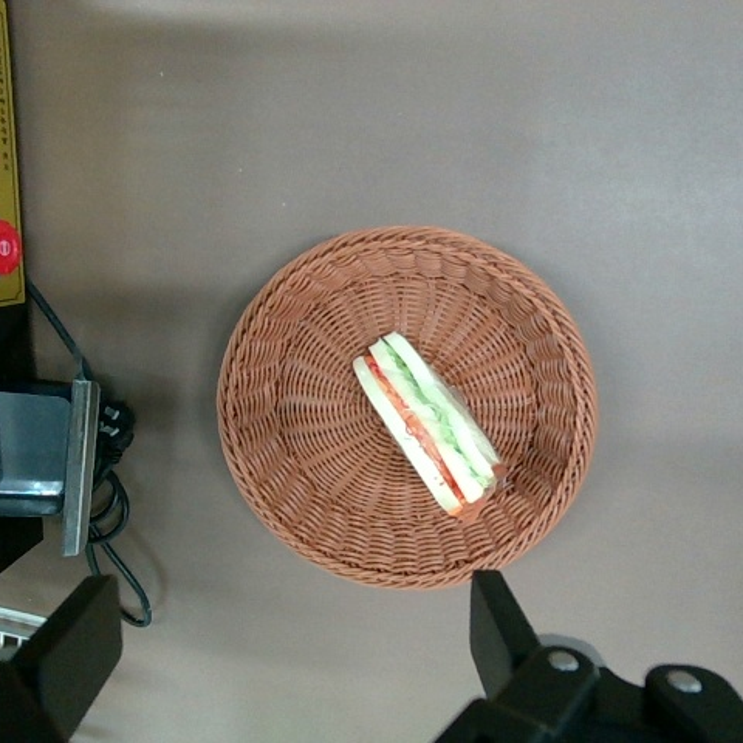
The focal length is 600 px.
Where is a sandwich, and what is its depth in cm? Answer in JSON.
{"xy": [455, 460], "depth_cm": 40.2}
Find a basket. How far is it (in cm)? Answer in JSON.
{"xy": [315, 460], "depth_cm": 52.2}
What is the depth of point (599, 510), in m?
0.523
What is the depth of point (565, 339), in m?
0.431
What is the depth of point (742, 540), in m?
0.517
